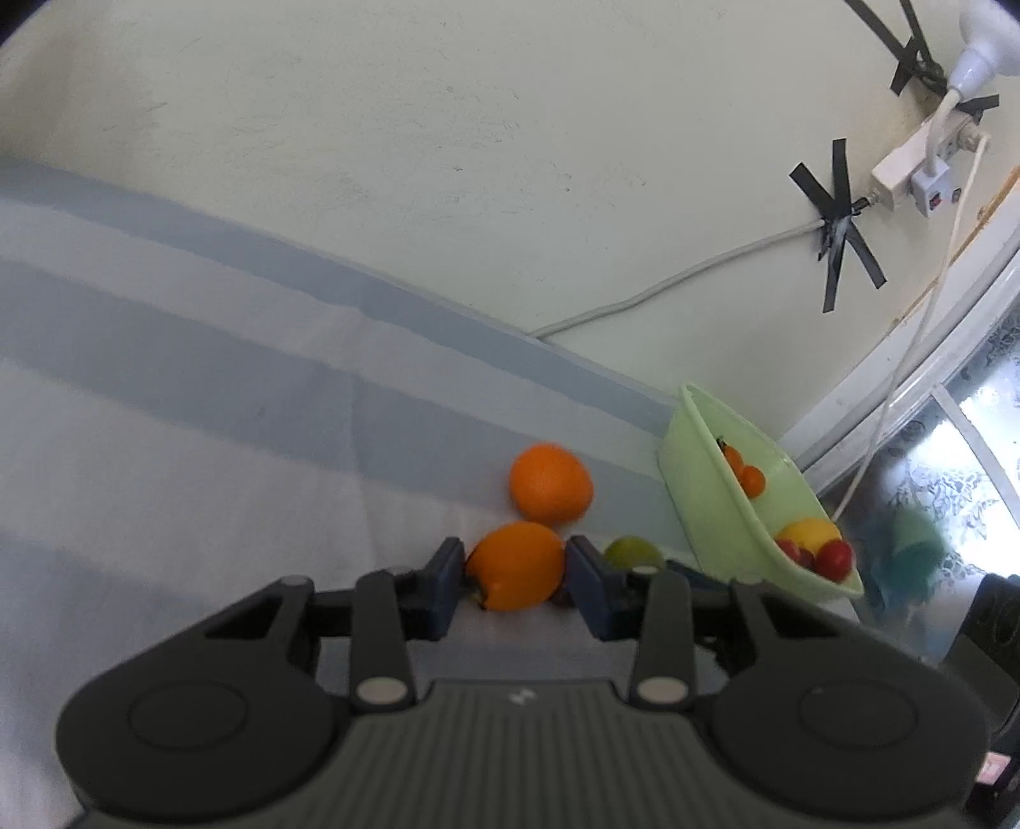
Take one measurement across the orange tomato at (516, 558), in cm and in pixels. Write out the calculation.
True span ≈ 2.9 cm
Endpoints: (501, 527), (539, 605)
Apparent span = √((539 - 501)² + (605 - 527)²) = 87 px
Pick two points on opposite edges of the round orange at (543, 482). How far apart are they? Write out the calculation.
True span ≈ 3.7 cm
Endpoints: (509, 472), (593, 498)
Apparent span = √((593 - 509)² + (498 - 472)²) = 88 px
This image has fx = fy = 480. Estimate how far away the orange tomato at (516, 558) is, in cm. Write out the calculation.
Distance from the camera = focal length · true span / apparent span = 480 · 2.9 / 87 = 16.0 cm
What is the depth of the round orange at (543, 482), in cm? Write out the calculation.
Distance from the camera = focal length · true span / apparent span = 480 · 3.7 / 88 = 20.2 cm
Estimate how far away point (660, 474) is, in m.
0.32
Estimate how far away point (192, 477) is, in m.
0.12
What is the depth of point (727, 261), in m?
0.36
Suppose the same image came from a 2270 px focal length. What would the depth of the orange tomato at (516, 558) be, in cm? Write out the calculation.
Distance from the camera = focal length · true span / apparent span = 2270 · 2.9 / 87 = 75.7 cm
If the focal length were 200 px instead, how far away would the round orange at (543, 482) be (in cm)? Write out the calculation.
Distance from the camera = focal length · true span / apparent span = 200 · 3.7 / 88 = 8.4 cm
